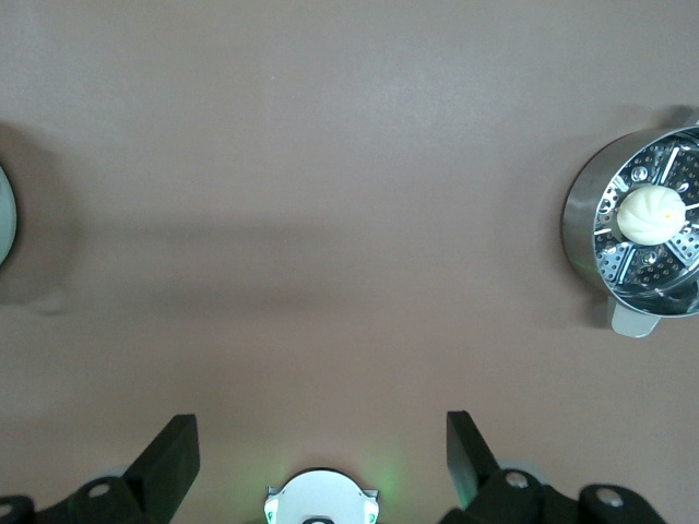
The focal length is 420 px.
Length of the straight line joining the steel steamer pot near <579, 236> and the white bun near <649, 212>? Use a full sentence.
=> The distance of the steel steamer pot near <579, 236> from the white bun near <649, 212> is about 96 millimeters.
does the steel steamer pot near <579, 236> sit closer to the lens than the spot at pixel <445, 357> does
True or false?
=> True.
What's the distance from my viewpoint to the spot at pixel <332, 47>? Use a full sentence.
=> The distance from the camera to the spot at pixel <332, 47> is 528 millimeters.
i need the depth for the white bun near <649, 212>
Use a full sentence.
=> The distance from the camera to the white bun near <649, 212> is 546 millimeters.
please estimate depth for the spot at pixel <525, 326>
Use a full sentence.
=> In camera coordinates, the spot at pixel <525, 326> has a depth of 626 millimeters.
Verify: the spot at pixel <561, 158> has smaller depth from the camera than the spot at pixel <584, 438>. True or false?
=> True.
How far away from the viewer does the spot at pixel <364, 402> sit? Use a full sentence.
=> Looking through the camera, the spot at pixel <364, 402> is about 659 millimeters away.
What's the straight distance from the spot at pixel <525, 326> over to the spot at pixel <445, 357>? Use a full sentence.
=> In the real scene, the spot at pixel <525, 326> and the spot at pixel <445, 357> are separated by 128 millimeters, point to point.
